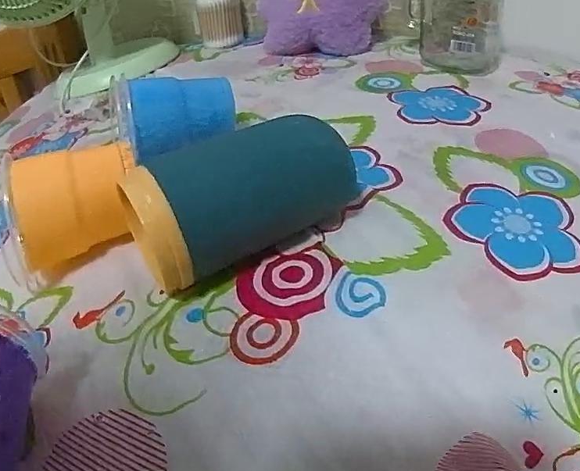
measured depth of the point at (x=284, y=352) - 19 cm
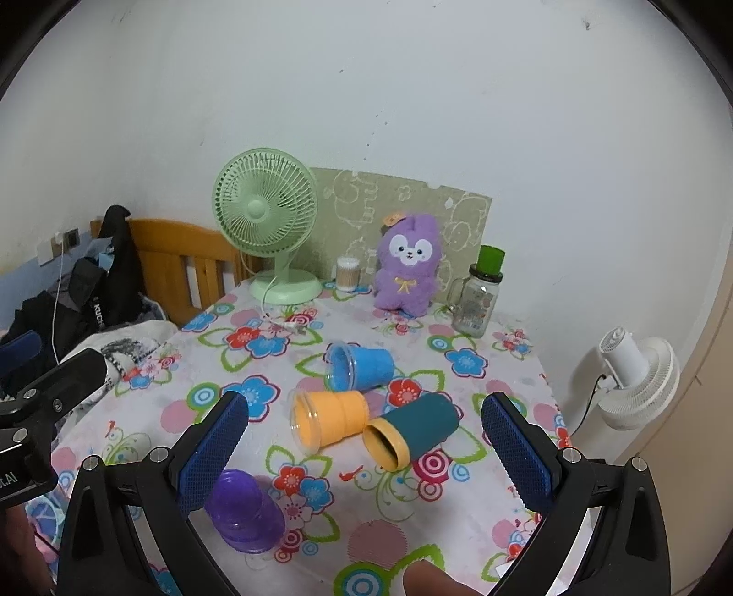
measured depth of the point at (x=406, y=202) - 61 cm
